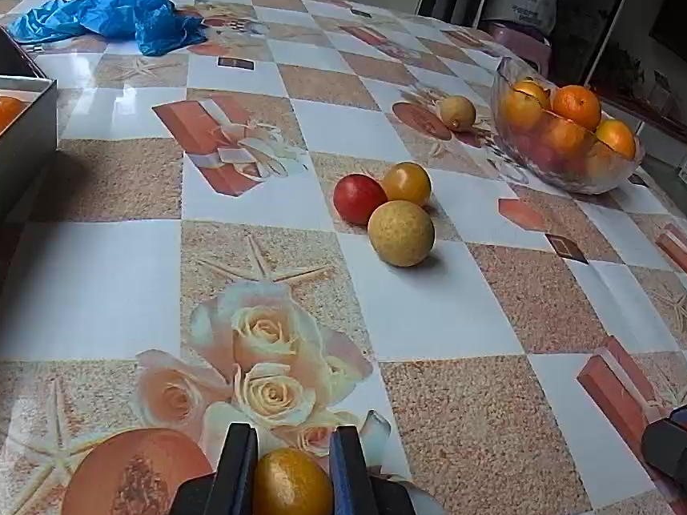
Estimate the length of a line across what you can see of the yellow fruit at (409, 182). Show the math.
True size ≈ 2.3 cm
Opposite edges: (382, 177), (431, 187)
Apparent size = sqrt((431 - 382)^2 + (187 - 177)^2) = 50 px
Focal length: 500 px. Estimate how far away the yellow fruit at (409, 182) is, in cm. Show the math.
Distance = focal length * true size / apparent size = 500 * 2.3 / 50 = 23.0 cm
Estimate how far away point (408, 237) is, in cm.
18.0
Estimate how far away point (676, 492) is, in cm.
14.5
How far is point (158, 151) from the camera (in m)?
0.216
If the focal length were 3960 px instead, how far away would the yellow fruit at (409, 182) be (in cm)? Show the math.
Distance = focal length * true size / apparent size = 3960 * 2.3 / 50 = 182.2 cm
